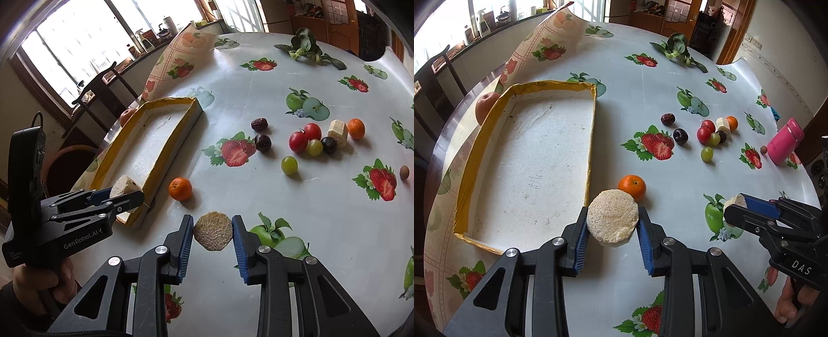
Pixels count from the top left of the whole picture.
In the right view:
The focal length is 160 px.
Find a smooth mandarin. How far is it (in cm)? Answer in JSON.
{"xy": [631, 187], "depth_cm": 19.1}
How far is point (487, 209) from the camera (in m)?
0.180
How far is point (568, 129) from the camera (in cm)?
25.9
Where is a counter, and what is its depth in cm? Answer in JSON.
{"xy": [672, 64], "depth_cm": 37.4}
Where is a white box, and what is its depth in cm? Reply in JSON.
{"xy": [543, 159], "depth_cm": 22.8}
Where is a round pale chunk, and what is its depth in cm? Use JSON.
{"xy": [612, 219], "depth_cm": 10.0}
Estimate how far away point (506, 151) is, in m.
0.228
